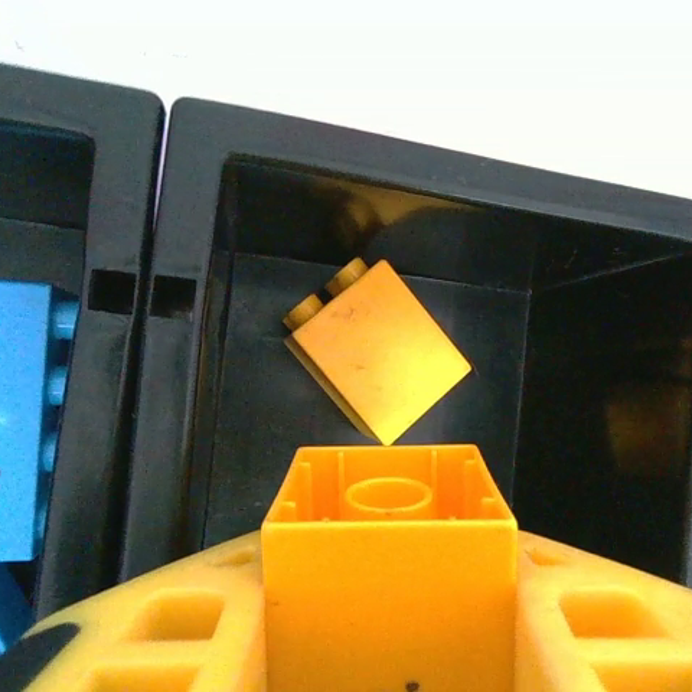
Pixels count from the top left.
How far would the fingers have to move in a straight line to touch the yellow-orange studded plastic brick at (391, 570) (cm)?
2.6cm in a straight line.
